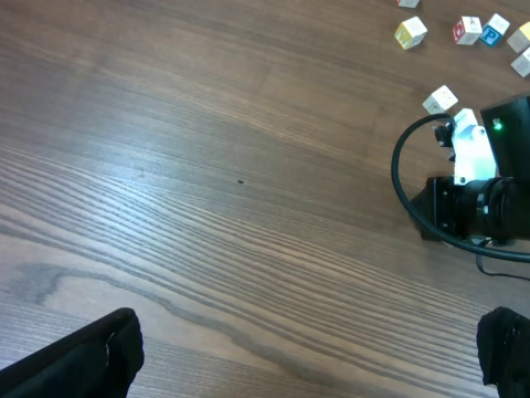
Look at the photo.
the bird cube at x=412, y=31 real width (mm):
41
the bird cube at x=412, y=31 camera range (mm):
522
